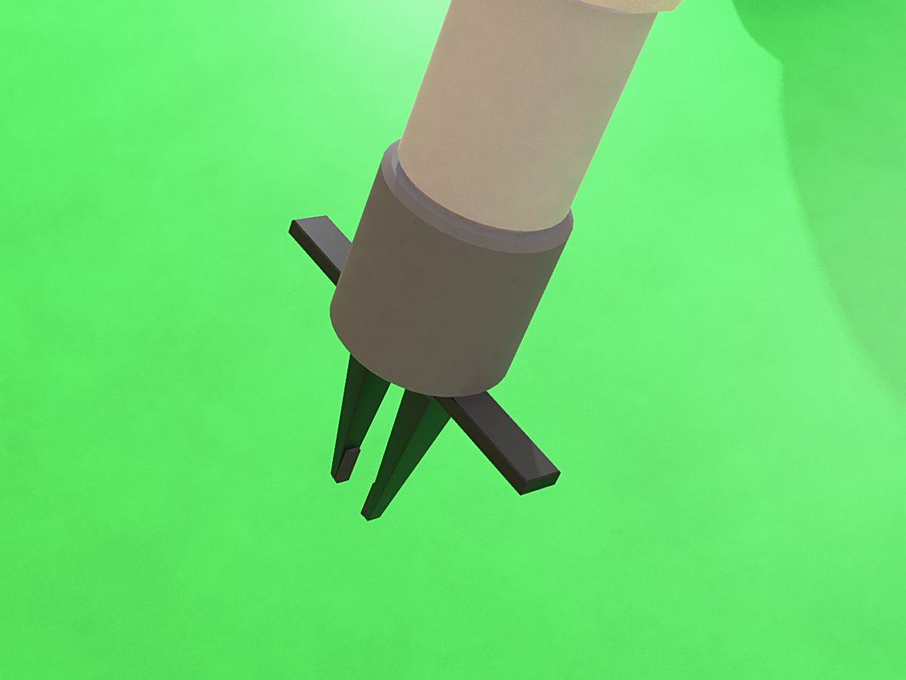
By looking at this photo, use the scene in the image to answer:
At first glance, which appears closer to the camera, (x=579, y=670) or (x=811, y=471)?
(x=579, y=670)

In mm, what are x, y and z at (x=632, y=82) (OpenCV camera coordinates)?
(97, -139, 822)

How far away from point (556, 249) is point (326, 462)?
0.278 meters

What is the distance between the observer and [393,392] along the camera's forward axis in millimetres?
705

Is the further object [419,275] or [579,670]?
[579,670]

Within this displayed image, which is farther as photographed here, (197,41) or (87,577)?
(197,41)

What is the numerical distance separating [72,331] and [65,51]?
0.185 metres

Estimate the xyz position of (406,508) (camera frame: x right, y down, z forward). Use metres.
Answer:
(-0.021, 0.074, 0.672)

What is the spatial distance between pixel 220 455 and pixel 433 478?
96 mm

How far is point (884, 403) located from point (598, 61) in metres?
0.375

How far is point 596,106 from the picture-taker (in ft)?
1.316

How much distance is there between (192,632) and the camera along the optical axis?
0.635 metres

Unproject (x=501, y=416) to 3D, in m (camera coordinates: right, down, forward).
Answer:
(0.015, 0.023, 0.455)

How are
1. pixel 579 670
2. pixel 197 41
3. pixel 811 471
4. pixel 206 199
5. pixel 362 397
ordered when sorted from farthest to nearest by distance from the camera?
pixel 197 41, pixel 206 199, pixel 811 471, pixel 579 670, pixel 362 397

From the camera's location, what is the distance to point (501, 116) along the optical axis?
39.8 cm

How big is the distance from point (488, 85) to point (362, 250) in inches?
2.78

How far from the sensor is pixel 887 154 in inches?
31.45

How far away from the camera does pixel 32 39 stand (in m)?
0.824

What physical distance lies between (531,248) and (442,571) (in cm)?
26.5

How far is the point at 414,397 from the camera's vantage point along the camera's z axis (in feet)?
1.526

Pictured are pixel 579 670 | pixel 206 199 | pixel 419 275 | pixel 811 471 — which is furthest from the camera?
pixel 206 199

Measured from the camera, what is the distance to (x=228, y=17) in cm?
83.9

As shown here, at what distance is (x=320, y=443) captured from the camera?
68.9cm
